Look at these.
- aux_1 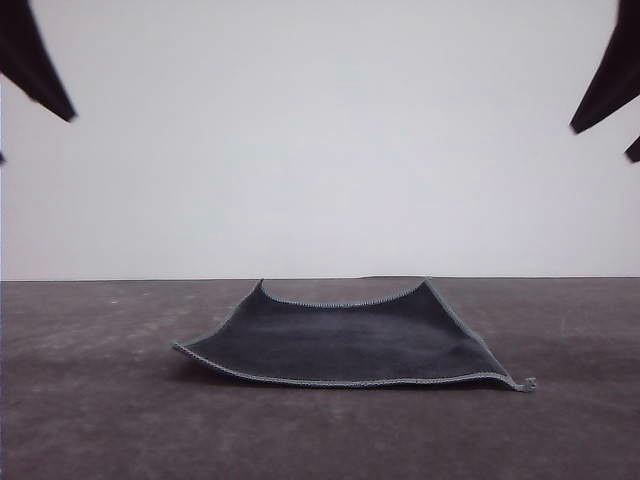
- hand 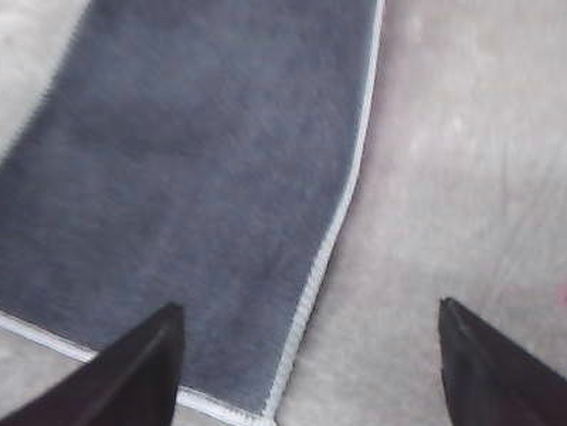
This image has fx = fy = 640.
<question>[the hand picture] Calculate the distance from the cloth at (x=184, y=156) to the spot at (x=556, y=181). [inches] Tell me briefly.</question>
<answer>approx 7.5 in</answer>
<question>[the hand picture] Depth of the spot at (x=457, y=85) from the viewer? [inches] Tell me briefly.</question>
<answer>I'd estimate 12.5 in.</answer>
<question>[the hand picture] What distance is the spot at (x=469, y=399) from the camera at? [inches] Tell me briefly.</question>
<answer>4.1 in or so.</answer>
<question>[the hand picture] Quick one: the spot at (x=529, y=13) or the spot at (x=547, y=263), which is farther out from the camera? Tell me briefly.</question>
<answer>I'd go with the spot at (x=529, y=13).</answer>
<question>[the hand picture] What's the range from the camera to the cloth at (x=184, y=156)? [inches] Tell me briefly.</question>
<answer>Maybe 14.0 in.</answer>
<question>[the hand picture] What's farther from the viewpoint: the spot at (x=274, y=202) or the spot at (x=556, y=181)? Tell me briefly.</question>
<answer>That's the spot at (x=274, y=202).</answer>
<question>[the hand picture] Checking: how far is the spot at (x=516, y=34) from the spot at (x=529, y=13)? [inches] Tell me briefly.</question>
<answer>Roughly 0.6 in in a straight line.</answer>
